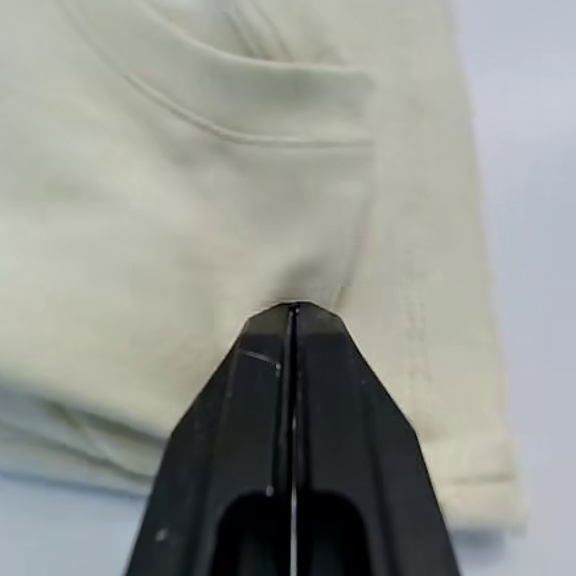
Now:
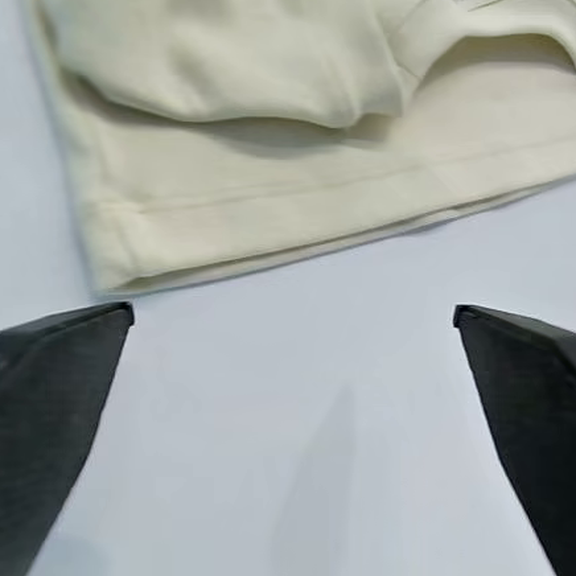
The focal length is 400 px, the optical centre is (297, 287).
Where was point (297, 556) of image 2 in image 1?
out of view
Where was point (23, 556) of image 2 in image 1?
on the gripper
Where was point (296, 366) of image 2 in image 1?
out of view
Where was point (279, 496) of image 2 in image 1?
out of view
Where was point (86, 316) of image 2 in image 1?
on the gripper
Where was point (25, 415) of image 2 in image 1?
on the gripper
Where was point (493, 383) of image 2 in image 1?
on the gripper
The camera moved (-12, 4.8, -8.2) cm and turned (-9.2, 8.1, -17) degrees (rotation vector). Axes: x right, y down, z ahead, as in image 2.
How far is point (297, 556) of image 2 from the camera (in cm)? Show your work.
Match in image 1: out of view, so can't triangulate
Depth by eye ≈ 12.1 cm
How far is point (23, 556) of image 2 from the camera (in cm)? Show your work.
Match in image 1: it moves with the camera, so can't triangulate
Depth by eye ≈ 6.6 cm
